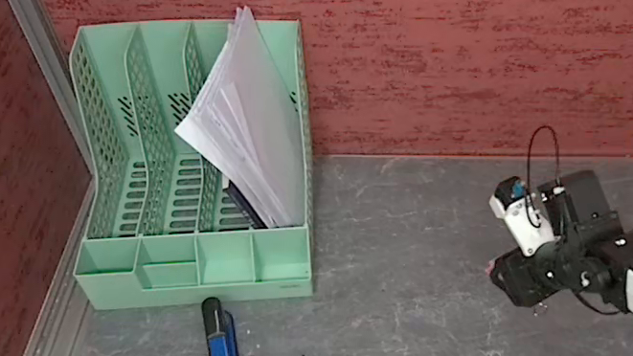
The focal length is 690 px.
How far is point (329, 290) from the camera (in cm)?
106.0
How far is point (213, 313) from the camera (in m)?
0.99
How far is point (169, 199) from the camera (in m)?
1.16
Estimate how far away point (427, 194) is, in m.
1.19
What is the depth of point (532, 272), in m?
0.82
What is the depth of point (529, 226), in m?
0.81
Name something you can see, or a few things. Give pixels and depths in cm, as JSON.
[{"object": "blue black stapler", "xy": [221, 331], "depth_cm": 97.8}, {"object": "green file organizer", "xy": [156, 202], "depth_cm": 111.1}, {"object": "white paper stack", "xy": [246, 118], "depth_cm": 95.6}]
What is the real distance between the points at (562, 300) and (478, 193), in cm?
24.3
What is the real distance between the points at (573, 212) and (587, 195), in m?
0.02
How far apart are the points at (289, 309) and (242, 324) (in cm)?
7.1
